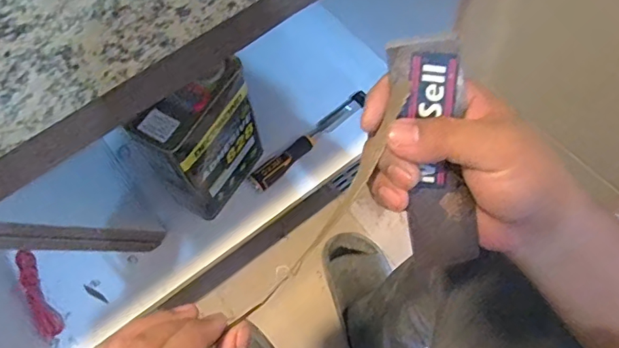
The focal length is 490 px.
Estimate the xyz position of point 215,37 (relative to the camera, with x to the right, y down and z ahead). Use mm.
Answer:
(-124, -181, 652)

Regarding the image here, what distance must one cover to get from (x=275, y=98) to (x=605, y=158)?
548mm

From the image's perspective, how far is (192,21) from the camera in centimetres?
36.1

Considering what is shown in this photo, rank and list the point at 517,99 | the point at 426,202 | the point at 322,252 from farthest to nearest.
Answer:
the point at 322,252
the point at 517,99
the point at 426,202

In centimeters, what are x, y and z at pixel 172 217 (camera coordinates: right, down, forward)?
(-22.8, 7.3, 81.9)

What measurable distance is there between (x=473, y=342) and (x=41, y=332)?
62.6 cm

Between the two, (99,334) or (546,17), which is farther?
(99,334)

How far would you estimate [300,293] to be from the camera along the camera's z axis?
3.121 feet

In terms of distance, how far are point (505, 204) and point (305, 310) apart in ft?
2.363

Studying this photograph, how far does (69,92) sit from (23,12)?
69 mm

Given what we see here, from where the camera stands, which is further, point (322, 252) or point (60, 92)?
point (322, 252)

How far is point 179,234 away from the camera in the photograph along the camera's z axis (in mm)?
823

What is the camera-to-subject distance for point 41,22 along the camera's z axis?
28.8cm

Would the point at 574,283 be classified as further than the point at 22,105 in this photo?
No

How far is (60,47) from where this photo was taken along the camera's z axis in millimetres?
307

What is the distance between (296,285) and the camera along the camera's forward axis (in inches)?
37.73

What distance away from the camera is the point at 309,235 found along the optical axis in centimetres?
96.2

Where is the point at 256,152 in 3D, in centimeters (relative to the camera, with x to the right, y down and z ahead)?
(-9.0, -3.6, 83.8)

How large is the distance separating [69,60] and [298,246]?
2.276 feet

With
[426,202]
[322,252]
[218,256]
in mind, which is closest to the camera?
[426,202]

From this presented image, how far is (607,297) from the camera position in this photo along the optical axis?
11.30 inches

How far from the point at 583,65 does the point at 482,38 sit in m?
0.145

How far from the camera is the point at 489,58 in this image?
0.718 m
